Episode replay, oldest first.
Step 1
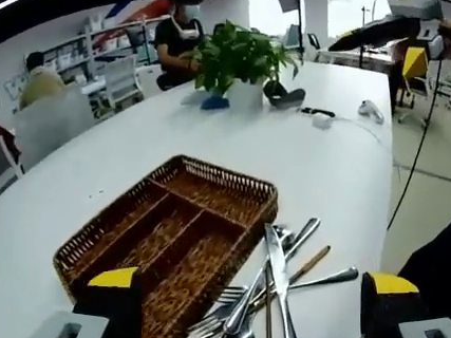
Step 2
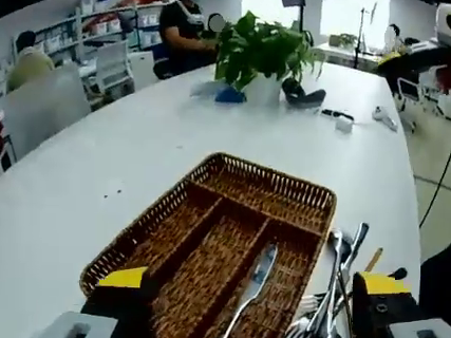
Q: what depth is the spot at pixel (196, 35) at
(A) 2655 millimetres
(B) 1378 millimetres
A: (B)
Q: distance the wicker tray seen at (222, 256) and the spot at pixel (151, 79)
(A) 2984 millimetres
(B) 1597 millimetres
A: (A)
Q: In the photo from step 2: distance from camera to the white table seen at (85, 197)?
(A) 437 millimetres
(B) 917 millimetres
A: (A)
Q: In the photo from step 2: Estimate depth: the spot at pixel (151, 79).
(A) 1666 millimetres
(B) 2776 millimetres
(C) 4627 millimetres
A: (B)
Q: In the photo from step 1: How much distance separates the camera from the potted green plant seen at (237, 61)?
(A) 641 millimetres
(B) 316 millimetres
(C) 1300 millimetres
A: (A)
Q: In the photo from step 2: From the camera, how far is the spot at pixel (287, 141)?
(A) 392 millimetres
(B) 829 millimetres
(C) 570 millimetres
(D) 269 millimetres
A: (C)
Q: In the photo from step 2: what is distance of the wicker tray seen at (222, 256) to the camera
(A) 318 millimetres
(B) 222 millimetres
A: (A)
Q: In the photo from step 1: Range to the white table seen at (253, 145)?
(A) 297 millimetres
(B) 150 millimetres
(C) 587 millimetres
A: (C)
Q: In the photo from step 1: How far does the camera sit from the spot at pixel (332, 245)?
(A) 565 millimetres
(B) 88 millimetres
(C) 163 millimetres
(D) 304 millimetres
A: (D)
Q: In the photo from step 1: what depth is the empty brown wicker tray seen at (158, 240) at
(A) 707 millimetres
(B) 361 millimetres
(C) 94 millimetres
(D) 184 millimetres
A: (B)
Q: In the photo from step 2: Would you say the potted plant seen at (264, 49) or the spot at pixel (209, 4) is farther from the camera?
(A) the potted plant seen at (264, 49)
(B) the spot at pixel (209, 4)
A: (B)
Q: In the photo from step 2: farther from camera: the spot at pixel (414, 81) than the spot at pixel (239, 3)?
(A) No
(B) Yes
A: (A)
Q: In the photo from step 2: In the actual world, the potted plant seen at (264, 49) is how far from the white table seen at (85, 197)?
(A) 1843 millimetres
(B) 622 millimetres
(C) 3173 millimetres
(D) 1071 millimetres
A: (B)
